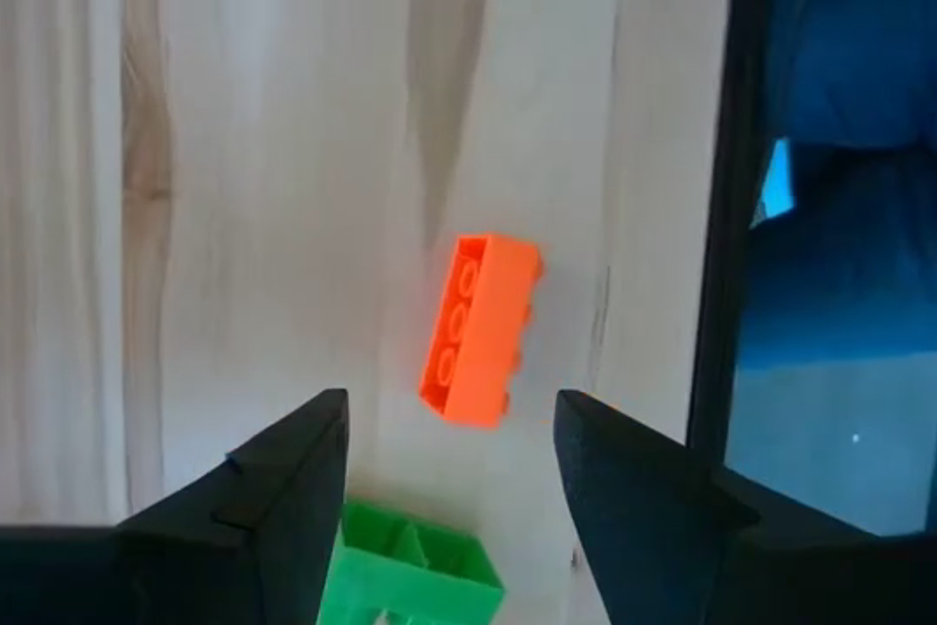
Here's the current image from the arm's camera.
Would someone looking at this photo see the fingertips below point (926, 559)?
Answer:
No.
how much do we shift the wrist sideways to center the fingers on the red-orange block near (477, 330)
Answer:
1.2 centimeters to the right.
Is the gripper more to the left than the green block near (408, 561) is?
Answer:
No.
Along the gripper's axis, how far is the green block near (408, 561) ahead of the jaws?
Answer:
6.2 centimeters.
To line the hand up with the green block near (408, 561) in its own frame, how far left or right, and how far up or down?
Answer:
1.0 centimeters to the left, 9.3 centimeters down.
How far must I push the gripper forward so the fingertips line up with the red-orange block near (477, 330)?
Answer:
7.5 centimeters.
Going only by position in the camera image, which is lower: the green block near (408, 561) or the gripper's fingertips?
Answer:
The green block near (408, 561).
